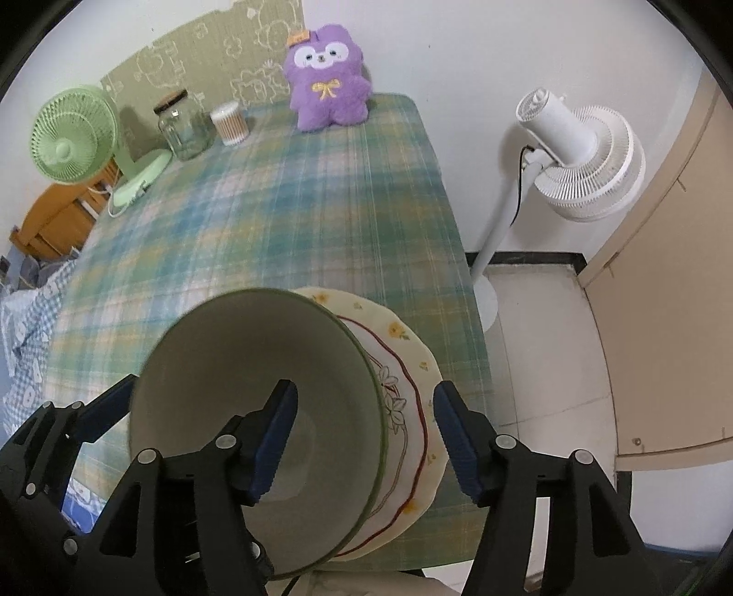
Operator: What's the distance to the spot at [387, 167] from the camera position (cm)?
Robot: Around 33.5 cm.
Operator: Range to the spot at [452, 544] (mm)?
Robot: Around 162 mm.
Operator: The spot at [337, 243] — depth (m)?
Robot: Around 0.285 m.
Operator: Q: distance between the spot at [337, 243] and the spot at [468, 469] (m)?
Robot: Around 0.252 m.
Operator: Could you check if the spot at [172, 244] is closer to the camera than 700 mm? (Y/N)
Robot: Y.
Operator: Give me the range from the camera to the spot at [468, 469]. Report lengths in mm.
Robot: Around 72 mm.
